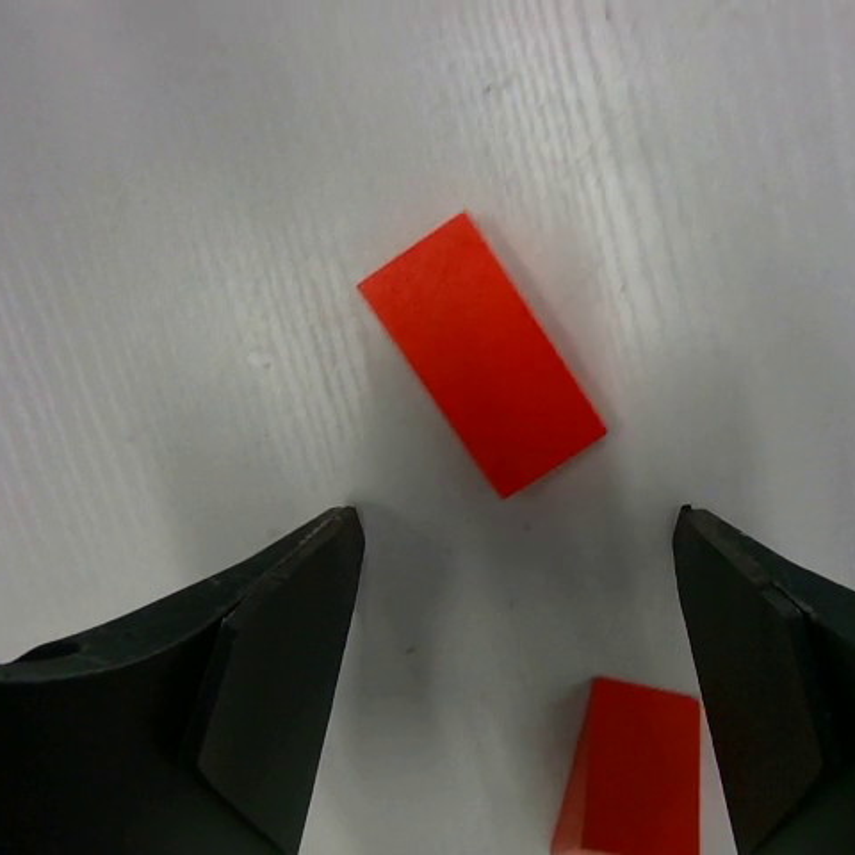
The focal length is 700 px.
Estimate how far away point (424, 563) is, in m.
0.153
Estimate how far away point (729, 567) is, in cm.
10.8
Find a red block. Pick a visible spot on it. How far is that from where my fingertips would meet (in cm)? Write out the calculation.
Where the fingertips would meet: pixel (514, 523), depth ≈ 14.9 cm
Red block: pixel (446, 301), depth ≈ 13.6 cm
Ahead = object depth − fingertip depth = 13.6 − 14.9 = -1.3 cm
Right of the fingertips ≈ -1.3 cm
Down from the fingertips ≈ -4.4 cm
Distance = √(ahead² + right² + down²) = √((-1.3)² + (-1.3)² + (-4.4)²) = 4.8 cm
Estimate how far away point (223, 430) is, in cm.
14.8
